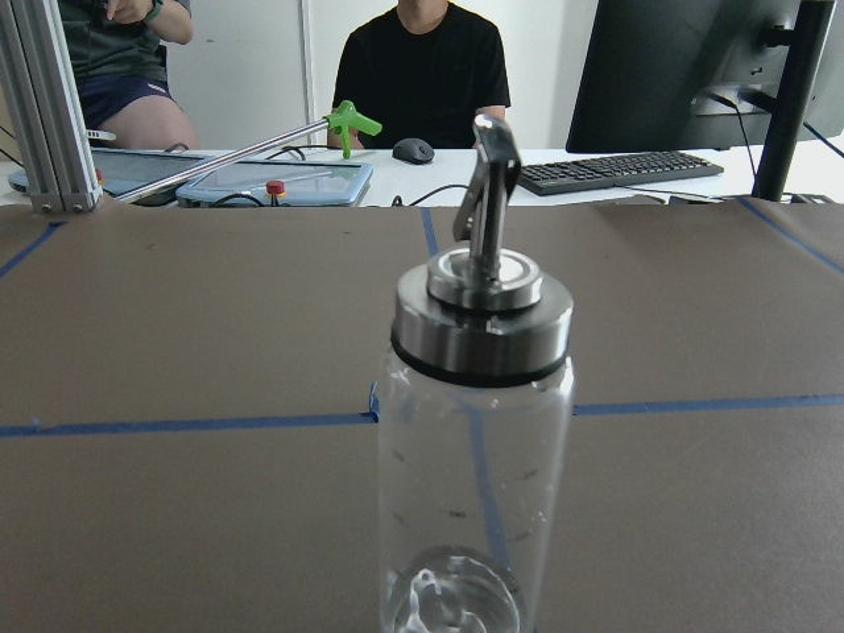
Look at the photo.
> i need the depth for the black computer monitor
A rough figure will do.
808 mm.
